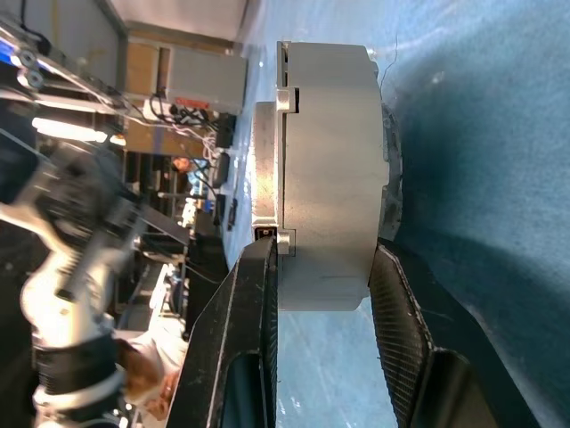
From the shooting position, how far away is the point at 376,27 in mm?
163

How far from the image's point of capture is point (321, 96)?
91 mm

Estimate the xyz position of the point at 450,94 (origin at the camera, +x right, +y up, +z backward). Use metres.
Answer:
(0.051, 0.037, -0.106)

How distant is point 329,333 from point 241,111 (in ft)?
2.061

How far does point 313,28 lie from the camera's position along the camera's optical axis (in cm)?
27.3

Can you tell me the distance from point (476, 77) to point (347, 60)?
0.118 feet

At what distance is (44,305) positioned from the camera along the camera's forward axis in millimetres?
267

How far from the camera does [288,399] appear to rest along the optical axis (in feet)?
0.781

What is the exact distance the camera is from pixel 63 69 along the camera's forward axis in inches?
27.46

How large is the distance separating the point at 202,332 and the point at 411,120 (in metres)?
0.103

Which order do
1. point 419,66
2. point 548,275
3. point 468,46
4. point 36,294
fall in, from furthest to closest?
point 36,294 > point 419,66 > point 468,46 > point 548,275

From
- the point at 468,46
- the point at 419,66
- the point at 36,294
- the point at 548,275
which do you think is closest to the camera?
the point at 548,275

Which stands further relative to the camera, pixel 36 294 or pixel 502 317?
pixel 36 294

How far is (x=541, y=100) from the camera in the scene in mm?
78

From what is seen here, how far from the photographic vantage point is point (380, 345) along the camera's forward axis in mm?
84

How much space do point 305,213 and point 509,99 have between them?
0.058 meters

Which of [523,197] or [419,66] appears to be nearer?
[523,197]

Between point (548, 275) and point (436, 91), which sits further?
point (436, 91)

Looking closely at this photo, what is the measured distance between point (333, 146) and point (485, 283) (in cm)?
5.1

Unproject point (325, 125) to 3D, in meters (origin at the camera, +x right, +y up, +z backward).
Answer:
(0.011, 0.022, -0.088)

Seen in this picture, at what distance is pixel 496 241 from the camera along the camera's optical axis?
0.284 feet

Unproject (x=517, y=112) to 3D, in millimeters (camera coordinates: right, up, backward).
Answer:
(57, 25, -84)
